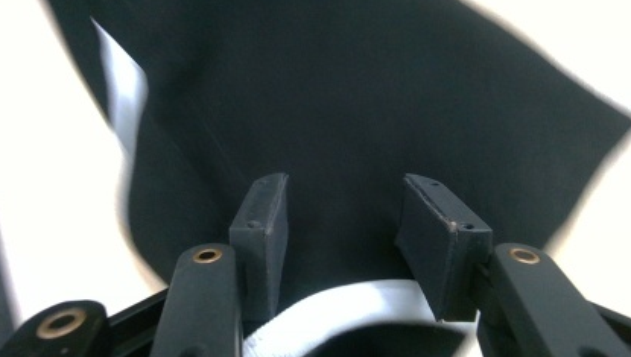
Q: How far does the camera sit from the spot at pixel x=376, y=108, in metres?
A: 0.165 metres
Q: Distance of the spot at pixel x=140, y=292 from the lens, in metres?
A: 0.110 metres
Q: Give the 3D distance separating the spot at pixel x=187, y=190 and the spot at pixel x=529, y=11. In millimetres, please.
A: 224 millimetres
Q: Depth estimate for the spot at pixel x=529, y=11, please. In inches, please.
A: 8.0 inches
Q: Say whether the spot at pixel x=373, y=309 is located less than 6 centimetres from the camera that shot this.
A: no
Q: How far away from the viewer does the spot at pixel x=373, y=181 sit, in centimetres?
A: 15.0 centimetres
